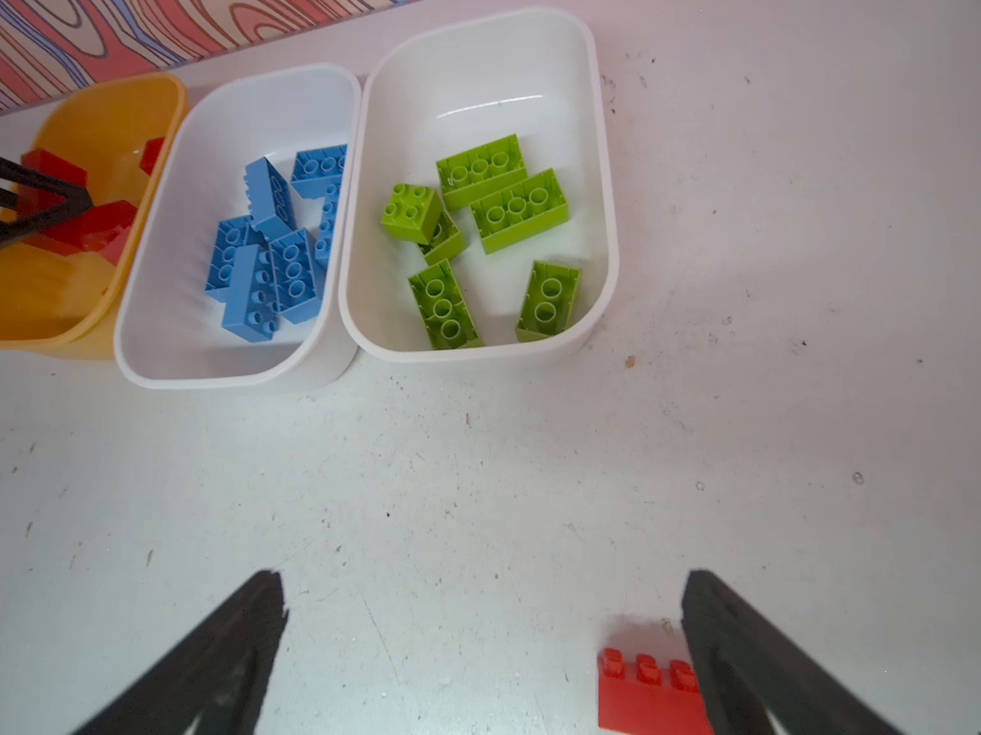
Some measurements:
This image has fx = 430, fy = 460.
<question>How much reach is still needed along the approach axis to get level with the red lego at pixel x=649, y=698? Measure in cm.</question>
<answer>Approximately 4.4 centimetres.</answer>
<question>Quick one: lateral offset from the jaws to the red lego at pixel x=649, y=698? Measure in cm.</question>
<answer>For the red lego at pixel x=649, y=698: 7.8 centimetres right.</answer>
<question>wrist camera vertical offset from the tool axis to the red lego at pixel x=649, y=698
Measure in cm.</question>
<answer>13.1 centimetres down.</answer>
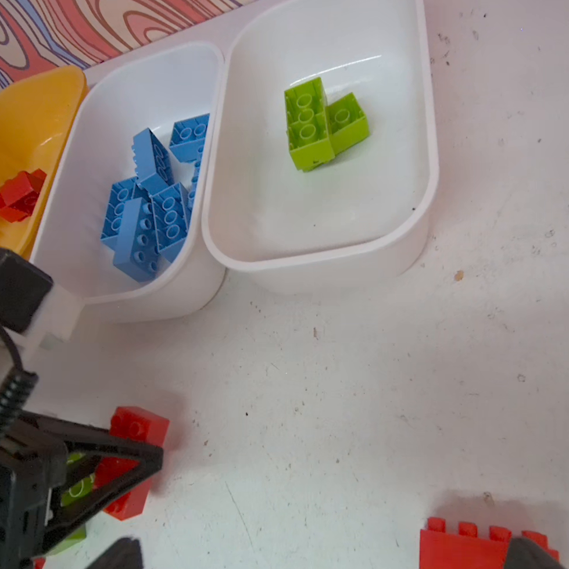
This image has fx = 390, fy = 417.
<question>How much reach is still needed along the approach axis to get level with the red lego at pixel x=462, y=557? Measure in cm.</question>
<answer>Approximately 6.5 centimetres.</answer>
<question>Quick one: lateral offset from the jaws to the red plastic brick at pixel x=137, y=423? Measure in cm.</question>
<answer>For the red plastic brick at pixel x=137, y=423: 11.8 centimetres left.</answer>
